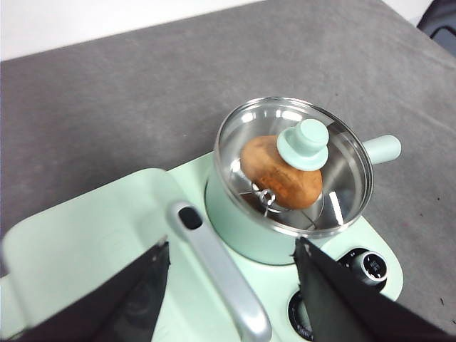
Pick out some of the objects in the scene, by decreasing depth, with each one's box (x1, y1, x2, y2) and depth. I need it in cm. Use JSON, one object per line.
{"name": "brown potato", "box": [240, 135, 322, 209], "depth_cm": 31.6}
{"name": "mint green pot", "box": [205, 97, 400, 265], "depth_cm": 28.7}

